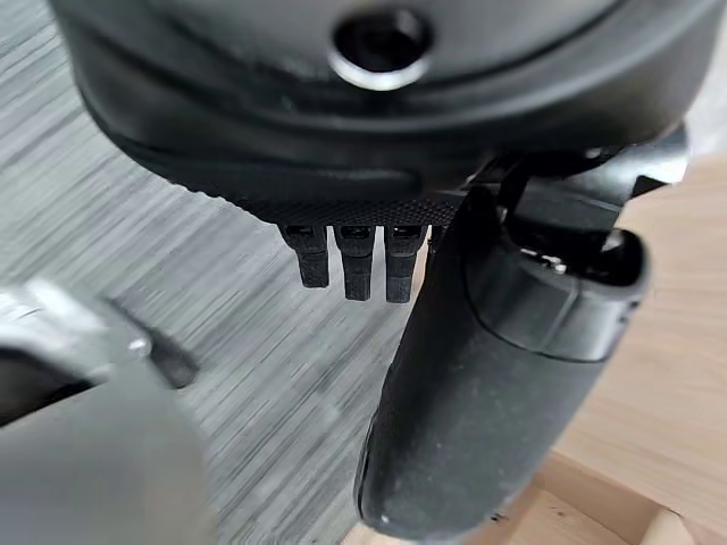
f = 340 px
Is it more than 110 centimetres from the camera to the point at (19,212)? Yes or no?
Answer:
no
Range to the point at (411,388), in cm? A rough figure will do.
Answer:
7 centimetres
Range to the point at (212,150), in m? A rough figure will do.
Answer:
0.06 metres
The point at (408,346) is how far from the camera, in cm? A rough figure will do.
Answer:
7 centimetres
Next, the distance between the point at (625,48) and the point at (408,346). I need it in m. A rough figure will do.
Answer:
0.06 metres
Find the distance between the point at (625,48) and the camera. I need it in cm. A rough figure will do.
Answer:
4 centimetres
